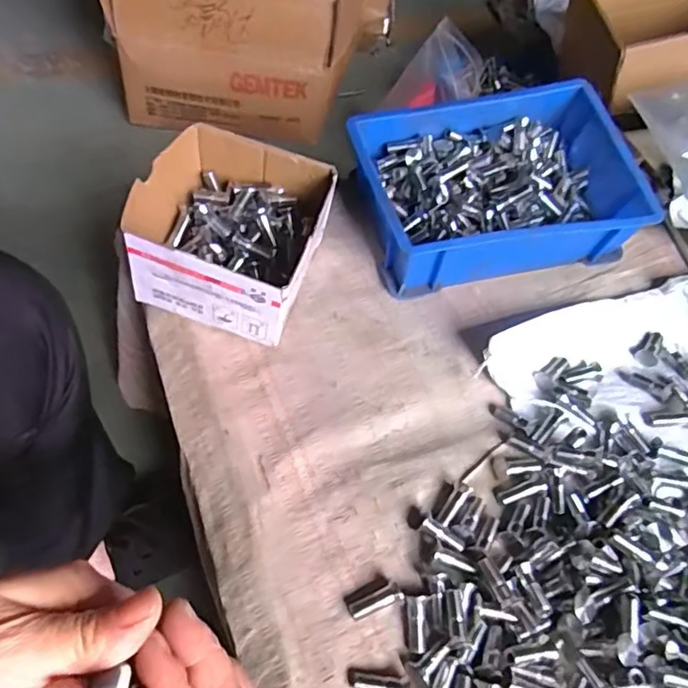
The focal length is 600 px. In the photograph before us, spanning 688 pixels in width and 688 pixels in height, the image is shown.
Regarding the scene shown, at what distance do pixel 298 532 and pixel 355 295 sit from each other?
0.730ft

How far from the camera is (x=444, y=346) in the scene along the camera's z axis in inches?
20.98

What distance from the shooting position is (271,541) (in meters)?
0.415

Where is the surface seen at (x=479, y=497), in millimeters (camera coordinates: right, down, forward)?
(103, 116, 452)

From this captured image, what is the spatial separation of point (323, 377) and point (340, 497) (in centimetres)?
10.3

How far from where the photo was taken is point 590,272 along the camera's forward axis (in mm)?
603

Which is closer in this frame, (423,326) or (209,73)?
(423,326)

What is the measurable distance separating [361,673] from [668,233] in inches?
21.49

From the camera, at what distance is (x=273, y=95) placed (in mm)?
1026

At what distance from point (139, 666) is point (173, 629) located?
0.017 m

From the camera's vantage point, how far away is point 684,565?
0.429 m

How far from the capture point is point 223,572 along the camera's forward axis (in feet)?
1.359

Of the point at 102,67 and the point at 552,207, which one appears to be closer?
the point at 552,207

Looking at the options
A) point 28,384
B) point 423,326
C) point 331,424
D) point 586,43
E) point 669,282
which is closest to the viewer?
point 28,384

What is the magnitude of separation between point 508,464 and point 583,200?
309mm

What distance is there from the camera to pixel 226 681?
22.1cm

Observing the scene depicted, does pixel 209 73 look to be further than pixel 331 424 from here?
Yes

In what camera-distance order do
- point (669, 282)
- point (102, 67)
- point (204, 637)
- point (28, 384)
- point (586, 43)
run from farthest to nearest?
point (102, 67), point (586, 43), point (669, 282), point (28, 384), point (204, 637)

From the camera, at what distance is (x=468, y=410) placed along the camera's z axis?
50.7 centimetres

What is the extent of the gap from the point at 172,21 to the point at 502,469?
0.866 m

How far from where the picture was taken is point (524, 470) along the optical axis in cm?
47.0

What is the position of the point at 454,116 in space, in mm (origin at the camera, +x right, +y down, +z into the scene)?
(109, -224, 588)

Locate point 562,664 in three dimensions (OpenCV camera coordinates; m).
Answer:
(0.144, 0.212, 0.394)
